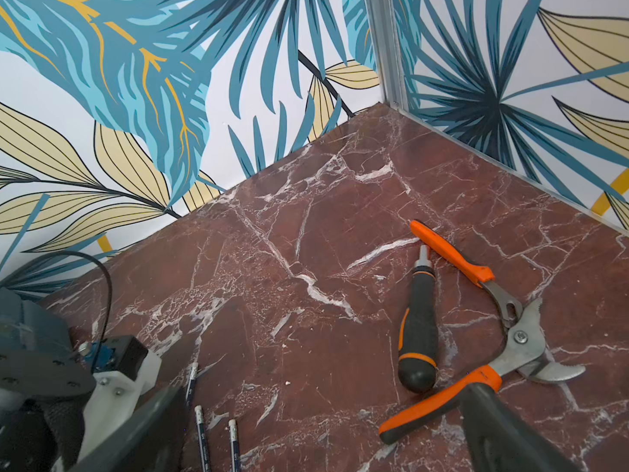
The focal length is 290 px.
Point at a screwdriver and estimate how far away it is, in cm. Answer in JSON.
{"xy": [419, 329], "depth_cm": 27.0}
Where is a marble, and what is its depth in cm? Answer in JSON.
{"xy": [266, 290], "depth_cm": 40.4}
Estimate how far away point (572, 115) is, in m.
0.336
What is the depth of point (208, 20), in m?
0.477
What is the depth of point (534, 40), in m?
0.333
